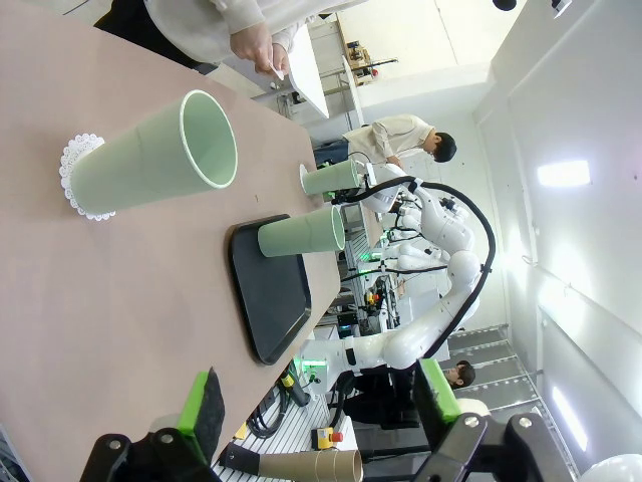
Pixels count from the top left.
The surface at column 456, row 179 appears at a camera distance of four hundred ninety-nine centimetres.
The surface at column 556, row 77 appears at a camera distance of two hundred forty-six centimetres.
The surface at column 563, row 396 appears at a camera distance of three hundred eight centimetres.
